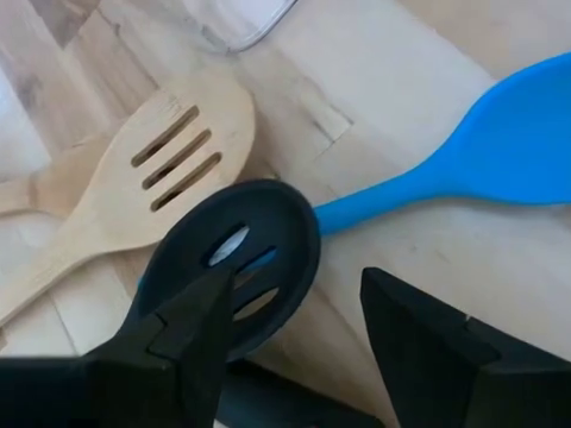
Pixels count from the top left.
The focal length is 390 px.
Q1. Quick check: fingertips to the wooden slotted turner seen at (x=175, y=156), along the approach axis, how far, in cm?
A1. 7.0 cm

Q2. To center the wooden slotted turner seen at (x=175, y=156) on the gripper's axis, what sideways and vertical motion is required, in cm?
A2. left: 4.8 cm / up: 2.1 cm

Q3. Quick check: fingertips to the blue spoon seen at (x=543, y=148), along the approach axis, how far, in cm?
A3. 1.7 cm

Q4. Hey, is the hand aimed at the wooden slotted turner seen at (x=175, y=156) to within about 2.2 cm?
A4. nope

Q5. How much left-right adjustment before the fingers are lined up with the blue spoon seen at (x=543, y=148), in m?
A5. right: 0.072 m

